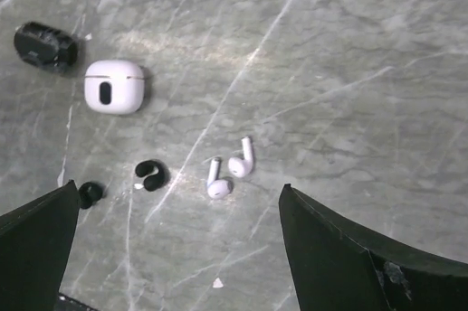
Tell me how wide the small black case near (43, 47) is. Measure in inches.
Around 1.5 inches, I'd say.
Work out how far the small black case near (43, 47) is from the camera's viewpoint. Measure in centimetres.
31.1 centimetres from the camera.
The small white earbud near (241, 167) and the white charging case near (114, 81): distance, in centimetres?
They're about 12.3 centimetres apart.
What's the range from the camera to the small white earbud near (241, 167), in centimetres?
Looks like 26.8 centimetres.
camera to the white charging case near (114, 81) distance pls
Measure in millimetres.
Its depth is about 288 millimetres.
